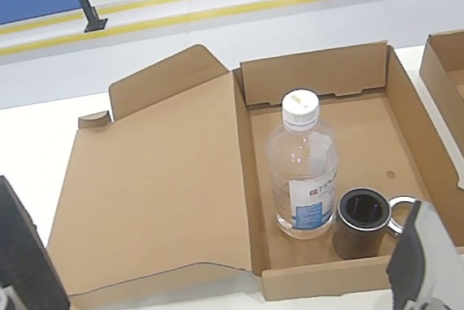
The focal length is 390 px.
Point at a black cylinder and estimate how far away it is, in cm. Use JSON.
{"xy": [362, 222], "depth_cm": 38.3}
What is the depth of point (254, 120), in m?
0.572
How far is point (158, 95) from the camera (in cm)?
58.3
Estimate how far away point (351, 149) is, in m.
0.508
